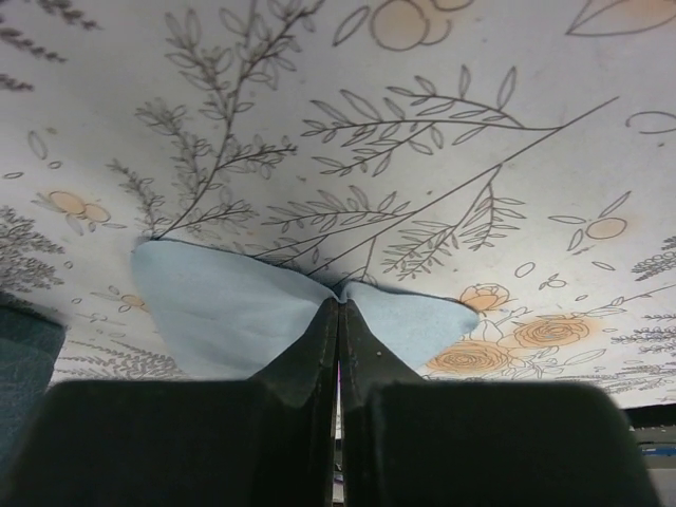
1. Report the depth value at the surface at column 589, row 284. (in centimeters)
roughly 13 centimeters
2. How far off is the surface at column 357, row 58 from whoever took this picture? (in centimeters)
roughly 8 centimeters
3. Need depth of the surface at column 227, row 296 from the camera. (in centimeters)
roughly 15 centimeters
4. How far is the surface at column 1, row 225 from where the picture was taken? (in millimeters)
roughly 133 millimeters
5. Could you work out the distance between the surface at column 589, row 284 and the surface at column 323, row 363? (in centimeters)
roughly 9 centimeters
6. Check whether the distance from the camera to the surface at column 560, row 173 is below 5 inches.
yes
